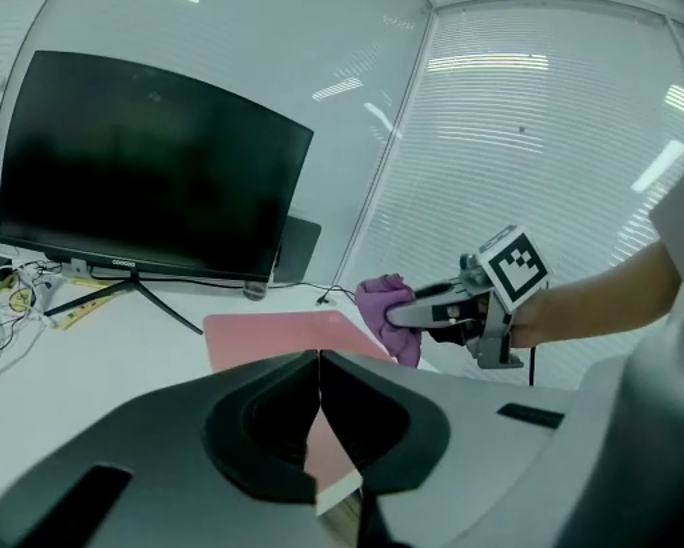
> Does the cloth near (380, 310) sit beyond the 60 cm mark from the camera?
No.
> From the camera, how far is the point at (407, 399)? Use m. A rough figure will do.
0.06 m.
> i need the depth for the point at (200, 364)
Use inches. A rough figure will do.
11 in.
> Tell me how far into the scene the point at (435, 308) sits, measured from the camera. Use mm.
221 mm.
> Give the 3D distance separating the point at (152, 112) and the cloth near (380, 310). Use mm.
476 mm.
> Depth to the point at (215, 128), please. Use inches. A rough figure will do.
10 in.
